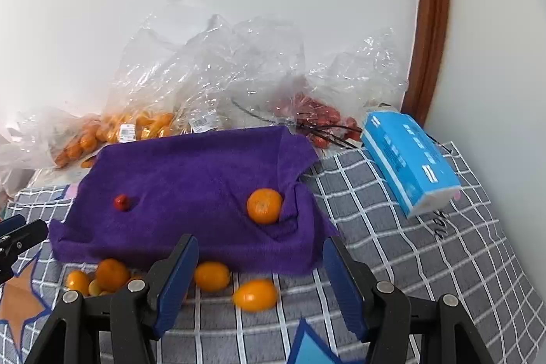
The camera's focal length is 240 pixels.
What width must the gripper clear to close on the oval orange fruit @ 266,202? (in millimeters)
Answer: About 38 millimeters, judging by the image.
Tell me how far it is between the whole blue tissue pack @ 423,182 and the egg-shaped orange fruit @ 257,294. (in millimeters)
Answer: Approximately 223 millimeters.
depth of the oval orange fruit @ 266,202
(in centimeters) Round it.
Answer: 27 centimeters.
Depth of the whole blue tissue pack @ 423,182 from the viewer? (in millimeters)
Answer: It's about 236 millimeters away.
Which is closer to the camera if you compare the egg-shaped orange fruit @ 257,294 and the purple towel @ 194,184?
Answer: The nearer one is the egg-shaped orange fruit.
